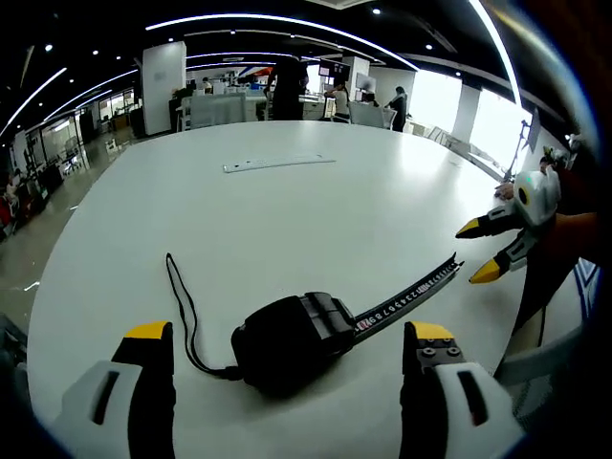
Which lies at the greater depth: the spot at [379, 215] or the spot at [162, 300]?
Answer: the spot at [379, 215]
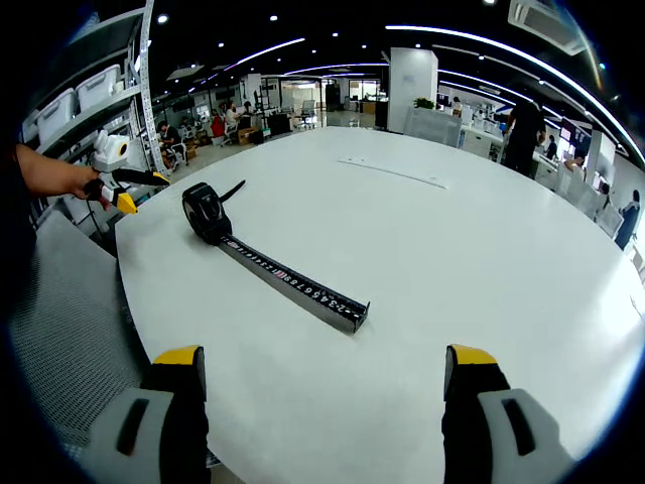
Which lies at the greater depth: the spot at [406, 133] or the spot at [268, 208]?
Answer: the spot at [406, 133]
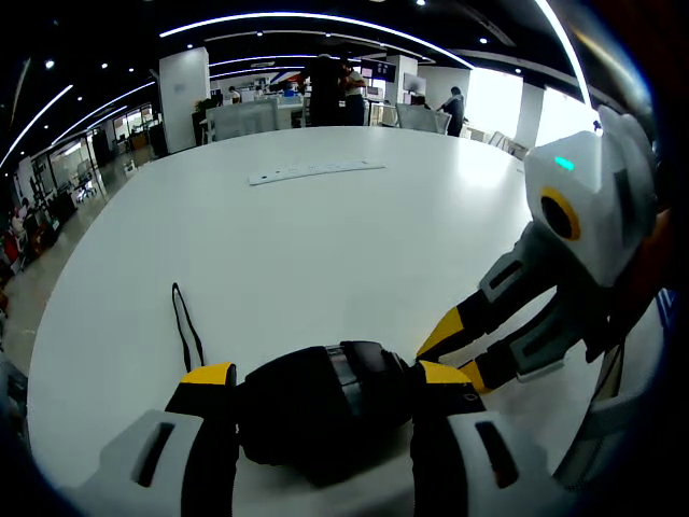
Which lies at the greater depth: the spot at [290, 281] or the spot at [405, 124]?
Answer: the spot at [405, 124]
